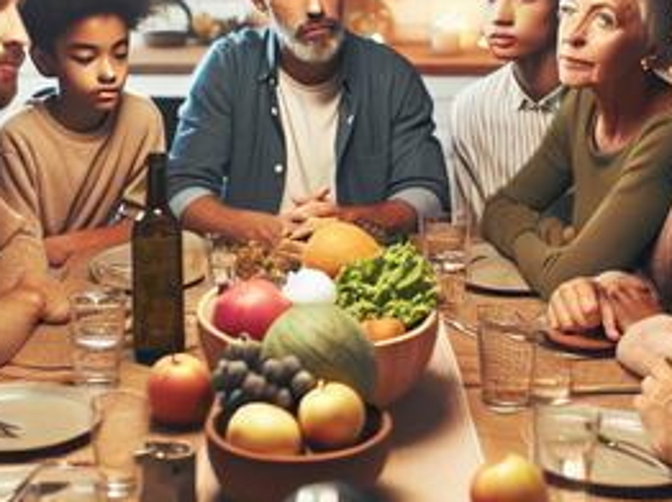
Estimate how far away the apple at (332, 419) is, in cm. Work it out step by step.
Endpoints: (297, 414), (366, 414)
Physical size ≈ 7.7 cm
Size in pixels = 366 - 297 = 69 px
Focal length ≈ 1190 px
Distance from the camera = focal length × physical size / size in pixels = 1190 × 7.7 / 69 = 132.8 cm
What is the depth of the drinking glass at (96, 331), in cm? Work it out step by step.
Endpoints: (97, 288), (95, 386)
Physical size ≈ 14.8 cm
Size in pixels = √((97 - 95)² + (386 - 288)²) = 98 px
Distance from the camera = focal length × physical size / size in pixels = 1190 × 14.8 / 98 = 179.7 cm
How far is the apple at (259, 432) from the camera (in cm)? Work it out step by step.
Endpoints: (225, 433), (301, 434)
Physical size ≈ 8.3 cm
Size in pixels = √((301 - 225)² + (434 - 433)²) = 76 px
Distance from the camera = focal length × physical size / size in pixels = 1190 × 8.3 / 76 = 130.0 cm
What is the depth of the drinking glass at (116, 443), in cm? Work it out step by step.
Endpoints: (121, 387), (115, 499)
Physical size ≈ 13.8 cm
Size in pixels = √((121 - 115)² + (499 - 387)²) = 112 px
Distance from the camera = focal length × physical size / size in pixels = 1190 × 13.8 / 112 = 146.6 cm
